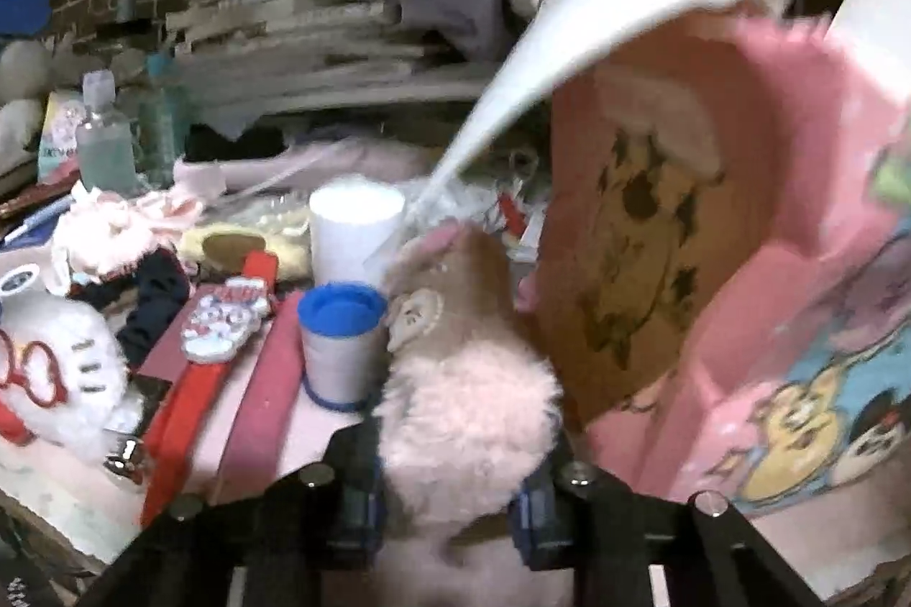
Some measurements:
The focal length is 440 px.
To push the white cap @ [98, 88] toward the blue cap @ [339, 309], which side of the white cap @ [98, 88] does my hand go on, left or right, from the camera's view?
left
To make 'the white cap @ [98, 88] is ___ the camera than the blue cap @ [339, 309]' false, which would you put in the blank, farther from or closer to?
closer to
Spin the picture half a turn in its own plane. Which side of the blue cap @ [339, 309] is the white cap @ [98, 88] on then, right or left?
right
